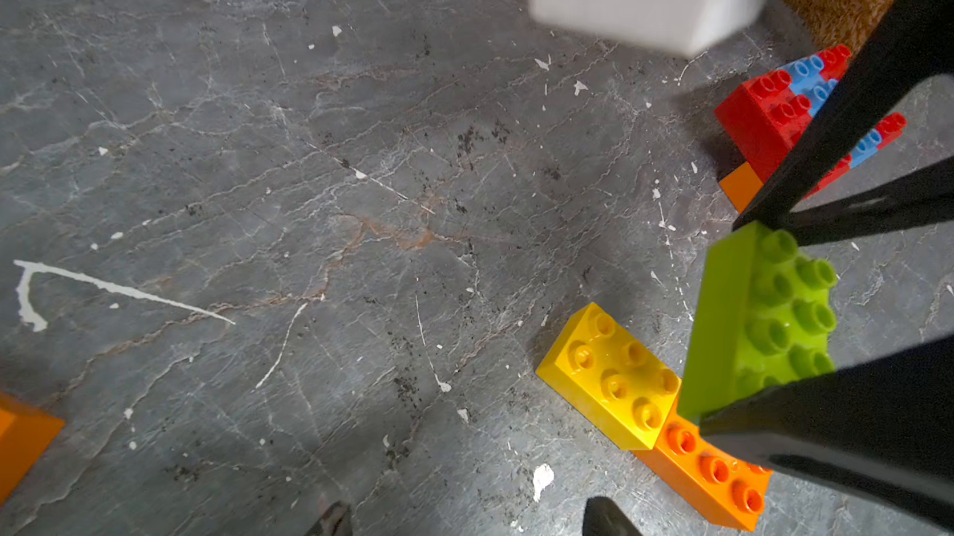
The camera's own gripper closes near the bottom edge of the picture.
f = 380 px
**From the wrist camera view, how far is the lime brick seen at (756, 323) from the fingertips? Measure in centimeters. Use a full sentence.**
The straight-line distance between the gripper tips and the lime brick seen at (756, 323) is 9.7 centimetres.

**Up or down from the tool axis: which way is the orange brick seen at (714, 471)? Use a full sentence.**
To aim directly at the orange brick seen at (714, 471), the end effector must shift, in its own frame, down.

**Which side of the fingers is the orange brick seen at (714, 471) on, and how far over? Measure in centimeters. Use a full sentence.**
The TCP must translate sideways to align with the orange brick seen at (714, 471), by 9.6 centimetres to the right.

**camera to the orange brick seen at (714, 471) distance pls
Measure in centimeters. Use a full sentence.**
The distance between the camera and the orange brick seen at (714, 471) comes out to 15.2 centimetres.

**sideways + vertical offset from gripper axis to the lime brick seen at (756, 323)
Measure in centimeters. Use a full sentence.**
To center the lime brick seen at (756, 323) on the tool axis, the gripper moves 8.3 centimetres to the right and 3.4 centimetres up.

